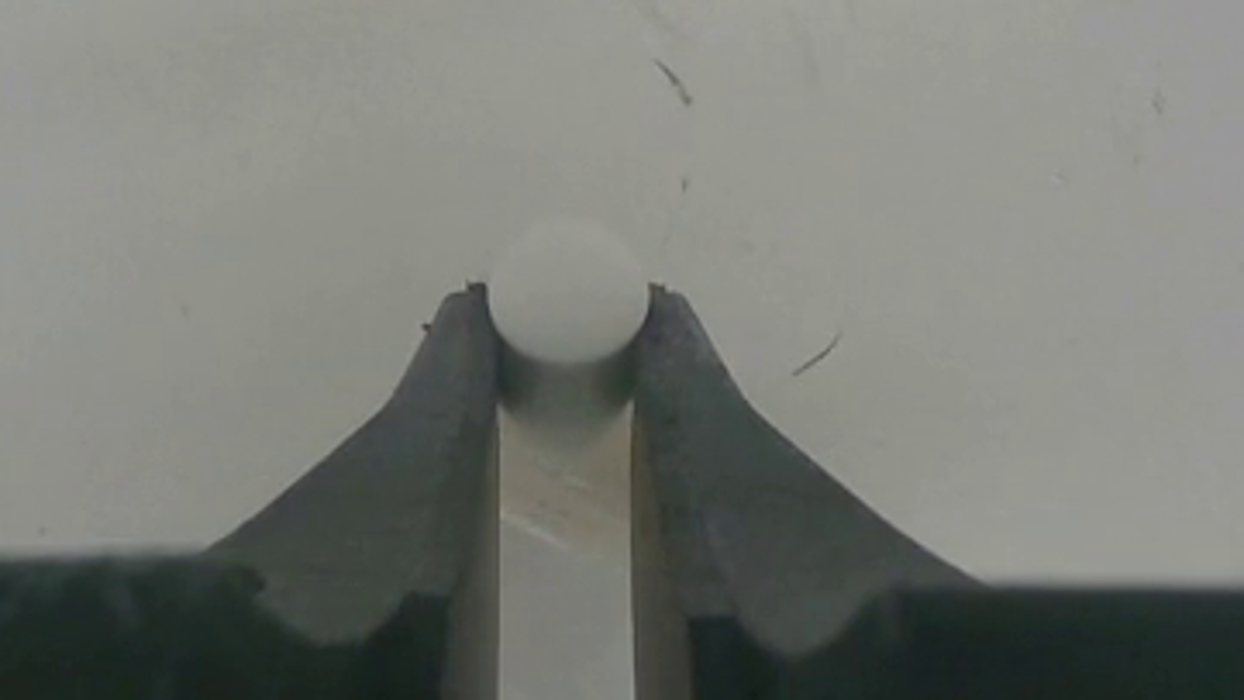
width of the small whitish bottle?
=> About 1.4 cm
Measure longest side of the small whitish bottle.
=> About 2.1 cm
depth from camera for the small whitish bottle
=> About 13.1 cm
